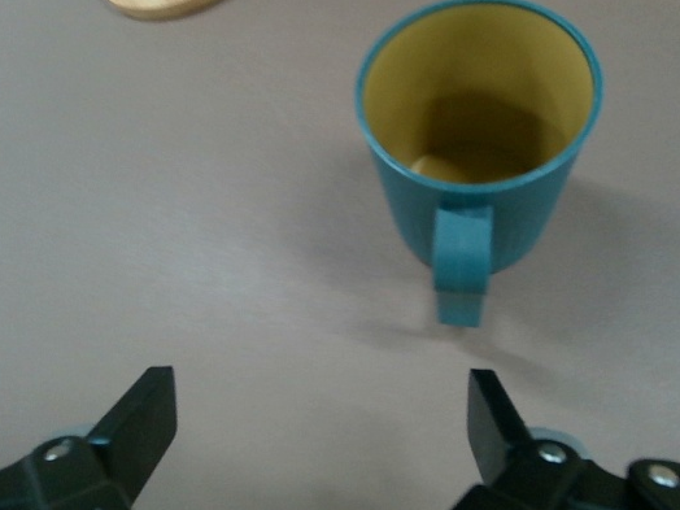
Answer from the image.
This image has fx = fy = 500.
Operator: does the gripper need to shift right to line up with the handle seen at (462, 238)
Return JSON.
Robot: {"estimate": true}
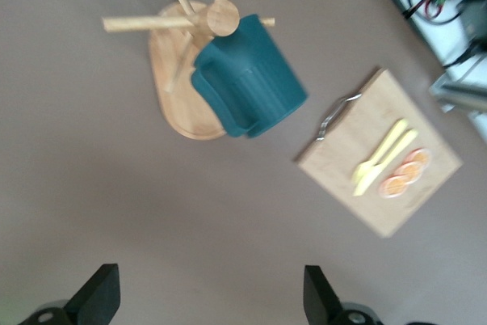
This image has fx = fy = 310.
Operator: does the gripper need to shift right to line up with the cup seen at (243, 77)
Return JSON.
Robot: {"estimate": true}
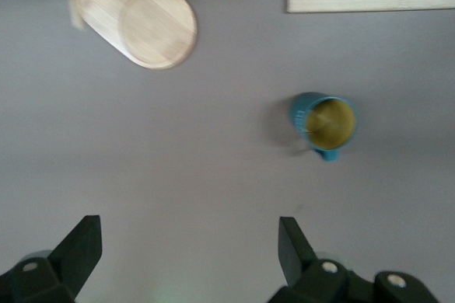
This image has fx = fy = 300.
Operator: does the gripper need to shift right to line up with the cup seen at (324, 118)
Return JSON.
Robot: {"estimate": true}
